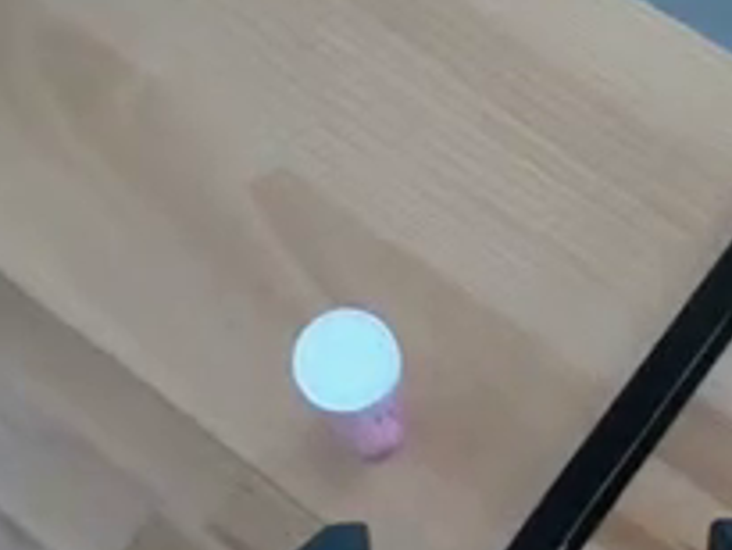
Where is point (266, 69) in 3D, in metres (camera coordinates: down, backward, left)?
(-0.066, -0.388, 0.032)

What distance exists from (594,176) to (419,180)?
0.055m

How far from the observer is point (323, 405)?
279mm

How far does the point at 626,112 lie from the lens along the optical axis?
0.368 metres

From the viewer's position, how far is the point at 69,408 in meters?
0.513

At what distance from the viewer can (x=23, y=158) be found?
0.385 meters

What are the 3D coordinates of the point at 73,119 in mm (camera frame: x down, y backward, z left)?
(-49, -389, 94)

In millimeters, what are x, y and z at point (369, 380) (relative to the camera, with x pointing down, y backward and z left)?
(26, -281, -1)

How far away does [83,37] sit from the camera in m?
0.401

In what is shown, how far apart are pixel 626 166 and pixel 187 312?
14.3 centimetres

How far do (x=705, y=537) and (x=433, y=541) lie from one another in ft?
0.608

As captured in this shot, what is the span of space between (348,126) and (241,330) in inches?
2.94

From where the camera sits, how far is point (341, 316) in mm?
289

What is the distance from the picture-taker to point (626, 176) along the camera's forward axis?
35.9 cm

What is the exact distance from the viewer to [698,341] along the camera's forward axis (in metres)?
0.306

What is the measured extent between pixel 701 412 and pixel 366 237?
0.650 feet

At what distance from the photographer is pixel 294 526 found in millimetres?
486

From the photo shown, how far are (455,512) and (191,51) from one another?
0.176 m
